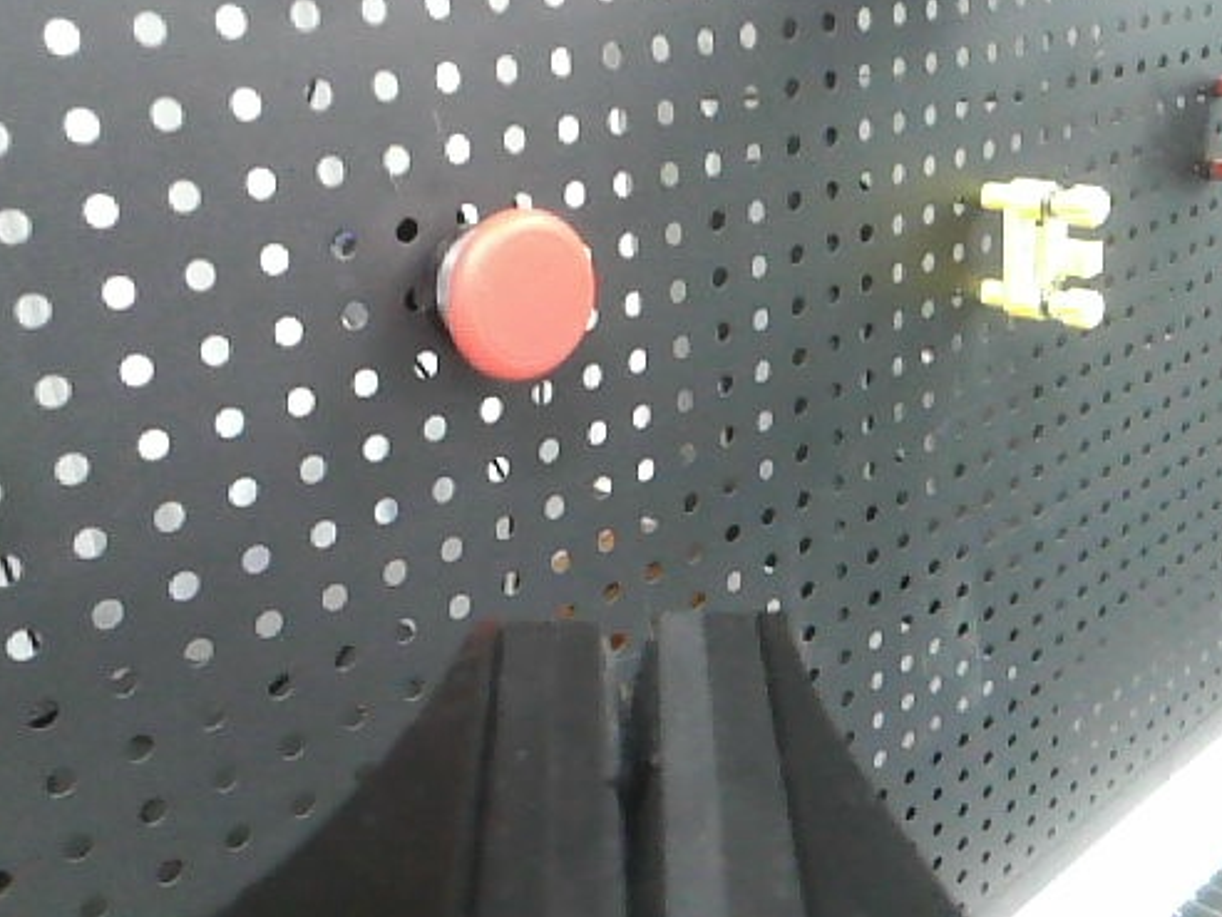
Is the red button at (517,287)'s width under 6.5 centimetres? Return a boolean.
true
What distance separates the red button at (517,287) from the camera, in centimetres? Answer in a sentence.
Seen from the camera, the red button at (517,287) lies at a depth of 26.9 centimetres.
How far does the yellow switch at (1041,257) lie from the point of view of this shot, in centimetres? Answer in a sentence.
The distance between the lens and the yellow switch at (1041,257) is 38.1 centimetres.
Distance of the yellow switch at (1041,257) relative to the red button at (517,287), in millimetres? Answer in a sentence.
A string stretched from the red button at (517,287) to the yellow switch at (1041,257) would measure 190 millimetres.
